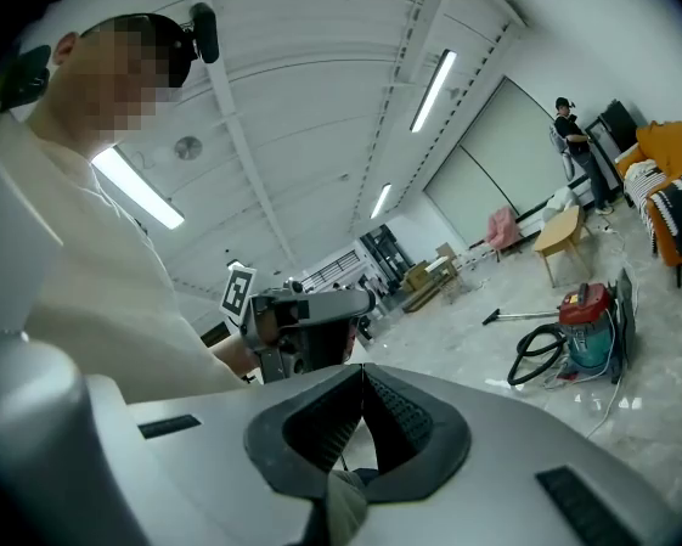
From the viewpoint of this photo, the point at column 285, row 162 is 2.0 m away.
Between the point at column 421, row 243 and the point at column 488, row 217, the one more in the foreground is the point at column 488, row 217.
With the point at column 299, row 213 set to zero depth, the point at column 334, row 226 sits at 1.2 m.
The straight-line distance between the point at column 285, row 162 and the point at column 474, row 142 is 3.7 m.
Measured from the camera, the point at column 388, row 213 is 5.3 m away.
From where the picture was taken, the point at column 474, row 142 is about 2.7 m away.
